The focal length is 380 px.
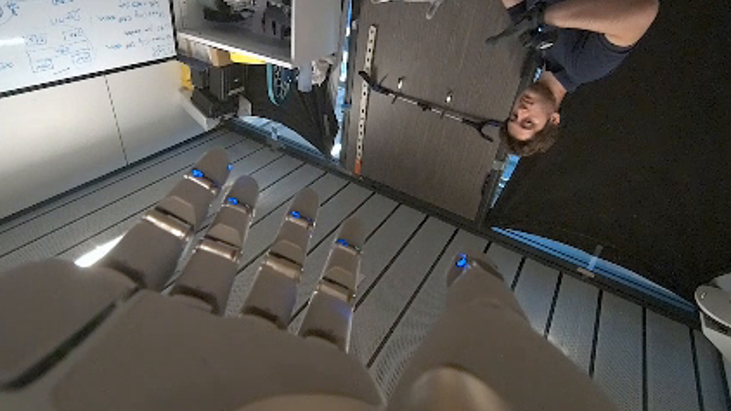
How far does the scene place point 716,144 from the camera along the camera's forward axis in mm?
1684

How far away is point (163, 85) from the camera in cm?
227.7

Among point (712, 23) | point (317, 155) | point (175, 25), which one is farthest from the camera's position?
point (317, 155)

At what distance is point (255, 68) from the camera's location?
229.2 cm

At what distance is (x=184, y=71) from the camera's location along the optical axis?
7.609 feet

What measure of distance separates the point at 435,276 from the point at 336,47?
1.26 m

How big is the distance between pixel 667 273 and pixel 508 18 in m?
1.34

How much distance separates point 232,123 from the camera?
2.81 m

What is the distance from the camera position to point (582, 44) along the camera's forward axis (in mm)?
1324

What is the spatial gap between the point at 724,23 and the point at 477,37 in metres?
0.84

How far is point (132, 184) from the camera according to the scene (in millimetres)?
2156

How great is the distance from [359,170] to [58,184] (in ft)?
5.67

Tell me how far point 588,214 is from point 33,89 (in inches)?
105.41

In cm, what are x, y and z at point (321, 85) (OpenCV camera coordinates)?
(-27.0, -64.1, 225.5)

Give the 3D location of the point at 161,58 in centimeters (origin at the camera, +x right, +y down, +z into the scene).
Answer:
(-113.9, -75.5, 207.0)

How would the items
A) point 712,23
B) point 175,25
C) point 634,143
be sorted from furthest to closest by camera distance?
1. point 175,25
2. point 634,143
3. point 712,23

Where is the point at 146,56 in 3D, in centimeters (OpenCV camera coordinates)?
(-118.7, -74.0, 200.0)

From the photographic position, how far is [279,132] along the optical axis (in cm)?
270.6

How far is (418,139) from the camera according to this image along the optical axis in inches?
87.15

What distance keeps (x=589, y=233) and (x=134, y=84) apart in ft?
8.43

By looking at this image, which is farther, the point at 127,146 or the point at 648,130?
the point at 127,146

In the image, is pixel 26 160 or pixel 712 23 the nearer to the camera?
pixel 712 23

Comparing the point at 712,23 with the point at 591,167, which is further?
the point at 591,167
